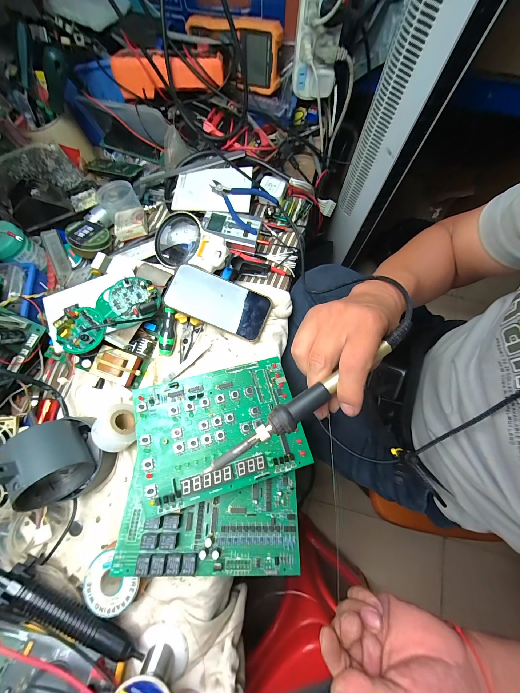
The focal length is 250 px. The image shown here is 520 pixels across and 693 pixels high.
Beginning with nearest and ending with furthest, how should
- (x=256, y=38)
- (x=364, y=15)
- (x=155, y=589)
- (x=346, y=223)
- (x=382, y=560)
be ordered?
(x=155, y=589)
(x=256, y=38)
(x=364, y=15)
(x=346, y=223)
(x=382, y=560)

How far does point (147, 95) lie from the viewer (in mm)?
414

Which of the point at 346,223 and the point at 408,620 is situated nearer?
the point at 408,620

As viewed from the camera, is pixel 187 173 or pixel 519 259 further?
pixel 187 173

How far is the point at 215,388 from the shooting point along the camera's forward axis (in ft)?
1.19

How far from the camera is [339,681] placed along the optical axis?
0.663ft

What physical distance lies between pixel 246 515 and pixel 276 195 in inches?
21.30

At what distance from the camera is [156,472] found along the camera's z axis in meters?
0.31

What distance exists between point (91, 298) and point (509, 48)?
0.78m

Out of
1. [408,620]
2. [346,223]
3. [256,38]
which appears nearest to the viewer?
[408,620]

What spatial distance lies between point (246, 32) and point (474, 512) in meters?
0.79

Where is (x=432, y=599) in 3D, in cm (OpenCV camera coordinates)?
(56.9, 83.6, 81.9)

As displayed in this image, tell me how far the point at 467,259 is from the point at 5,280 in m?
0.68

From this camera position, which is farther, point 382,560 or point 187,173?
point 382,560

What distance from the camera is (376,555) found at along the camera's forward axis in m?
0.88

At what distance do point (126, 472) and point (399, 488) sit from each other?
0.45 m

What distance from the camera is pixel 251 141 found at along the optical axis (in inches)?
18.55

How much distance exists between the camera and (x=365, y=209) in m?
0.68

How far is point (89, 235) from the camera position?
1.411 ft

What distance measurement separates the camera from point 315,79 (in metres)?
0.46

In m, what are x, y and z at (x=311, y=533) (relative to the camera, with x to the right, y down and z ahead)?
(0.168, 0.617, 0.814)

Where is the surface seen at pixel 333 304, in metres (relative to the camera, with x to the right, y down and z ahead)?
(0.065, -0.037, 0.219)

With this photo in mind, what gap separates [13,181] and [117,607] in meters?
0.67
